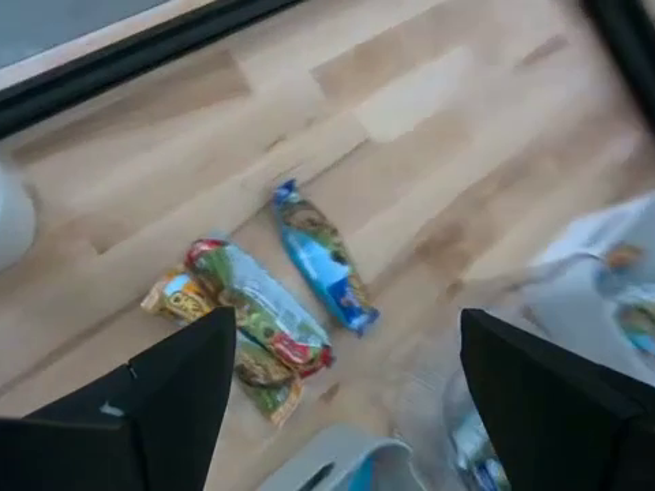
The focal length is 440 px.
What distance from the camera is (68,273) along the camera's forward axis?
28.2 cm

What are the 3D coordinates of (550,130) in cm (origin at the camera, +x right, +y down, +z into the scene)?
(22.8, -11.8, 46.3)

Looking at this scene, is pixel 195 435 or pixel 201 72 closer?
pixel 195 435

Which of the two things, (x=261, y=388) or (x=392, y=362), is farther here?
(x=392, y=362)

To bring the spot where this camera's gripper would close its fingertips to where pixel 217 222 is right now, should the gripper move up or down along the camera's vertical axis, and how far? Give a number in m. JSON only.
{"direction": "up", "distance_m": 0.037}

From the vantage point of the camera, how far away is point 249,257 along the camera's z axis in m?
0.32

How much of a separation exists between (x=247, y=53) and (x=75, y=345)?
24.9 centimetres

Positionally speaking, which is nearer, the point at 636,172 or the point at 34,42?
the point at 34,42

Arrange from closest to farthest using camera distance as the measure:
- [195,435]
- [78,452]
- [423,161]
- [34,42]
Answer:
[78,452] < [195,435] < [34,42] < [423,161]

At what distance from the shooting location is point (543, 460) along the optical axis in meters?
0.07

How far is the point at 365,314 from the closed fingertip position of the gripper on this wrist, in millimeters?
223

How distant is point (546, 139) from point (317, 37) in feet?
0.84

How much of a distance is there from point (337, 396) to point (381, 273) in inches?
4.10

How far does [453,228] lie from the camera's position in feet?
1.32

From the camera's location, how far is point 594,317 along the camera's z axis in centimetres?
35.7

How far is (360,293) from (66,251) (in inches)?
8.10

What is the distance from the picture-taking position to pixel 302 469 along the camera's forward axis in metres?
0.30

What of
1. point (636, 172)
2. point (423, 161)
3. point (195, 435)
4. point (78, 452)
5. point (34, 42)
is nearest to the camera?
point (78, 452)

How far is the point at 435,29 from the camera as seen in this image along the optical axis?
0.42 meters

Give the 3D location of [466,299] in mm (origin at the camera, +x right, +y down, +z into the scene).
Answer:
(122, 48, 396)

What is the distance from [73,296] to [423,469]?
289mm

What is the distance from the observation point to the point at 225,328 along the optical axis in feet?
0.31

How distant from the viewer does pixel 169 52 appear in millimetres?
318

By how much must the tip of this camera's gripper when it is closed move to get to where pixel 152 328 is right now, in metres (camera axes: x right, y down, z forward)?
(-0.126, 0.037, 0.188)

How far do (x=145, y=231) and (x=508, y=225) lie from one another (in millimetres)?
323

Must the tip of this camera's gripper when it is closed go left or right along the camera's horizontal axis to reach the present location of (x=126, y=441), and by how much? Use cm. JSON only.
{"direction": "left", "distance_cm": 3.1}

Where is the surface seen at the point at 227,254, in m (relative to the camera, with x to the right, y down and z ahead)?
(-0.070, 0.006, 0.305)
